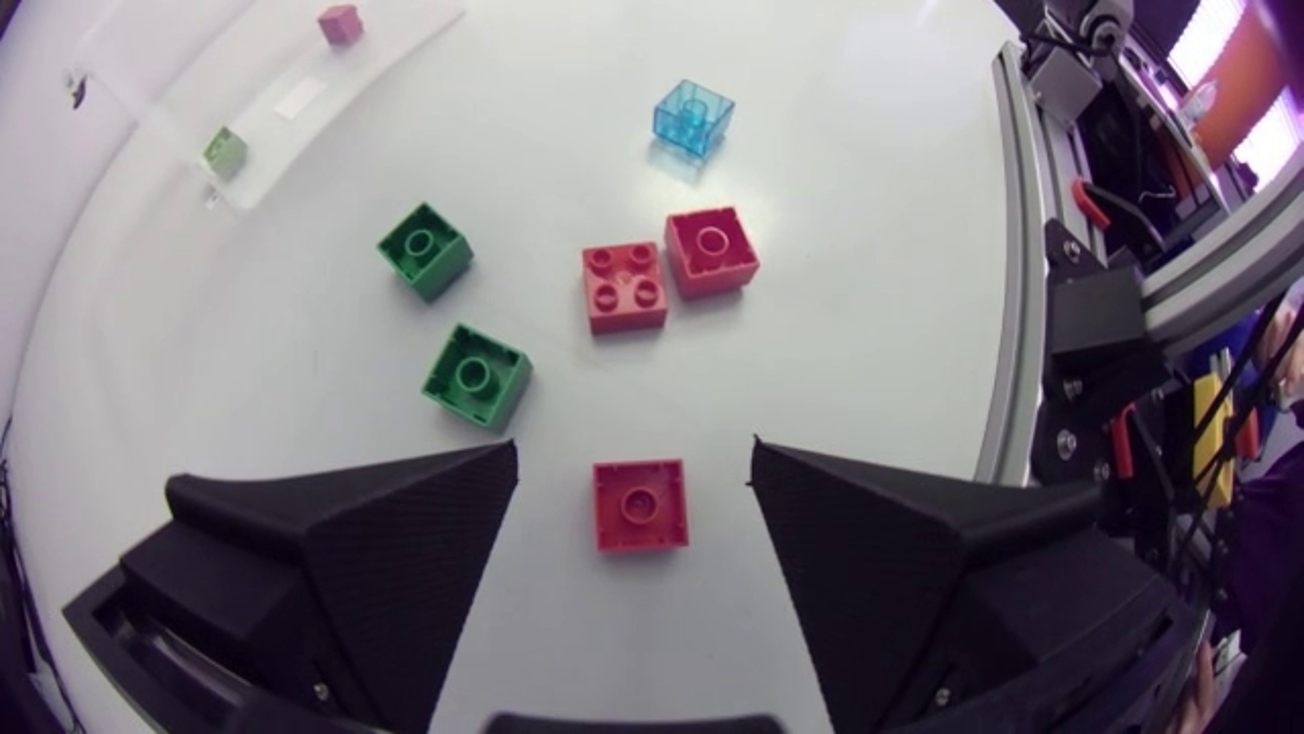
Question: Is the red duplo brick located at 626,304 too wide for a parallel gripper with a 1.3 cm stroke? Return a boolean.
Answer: true

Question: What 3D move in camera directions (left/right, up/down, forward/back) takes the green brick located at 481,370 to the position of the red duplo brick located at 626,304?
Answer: 6 cm right / 3 cm up / 1 cm forward

